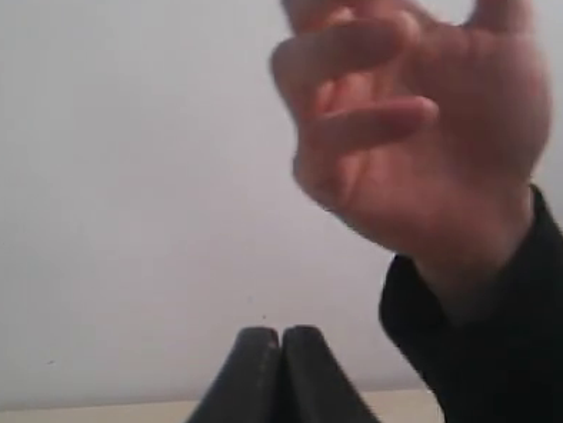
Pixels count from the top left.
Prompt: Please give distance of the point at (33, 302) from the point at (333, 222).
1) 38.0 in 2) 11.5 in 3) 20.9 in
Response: 2

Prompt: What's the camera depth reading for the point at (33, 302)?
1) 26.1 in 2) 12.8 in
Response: 1

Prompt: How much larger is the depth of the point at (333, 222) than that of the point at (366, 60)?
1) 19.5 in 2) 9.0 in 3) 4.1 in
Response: 1

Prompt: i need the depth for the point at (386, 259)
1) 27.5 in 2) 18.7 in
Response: 1

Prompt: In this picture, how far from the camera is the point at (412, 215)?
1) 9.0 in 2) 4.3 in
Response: 1

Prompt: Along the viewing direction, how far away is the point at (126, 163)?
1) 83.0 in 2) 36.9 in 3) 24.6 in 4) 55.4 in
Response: 3

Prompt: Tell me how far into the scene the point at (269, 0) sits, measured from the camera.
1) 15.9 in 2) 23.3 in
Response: 2

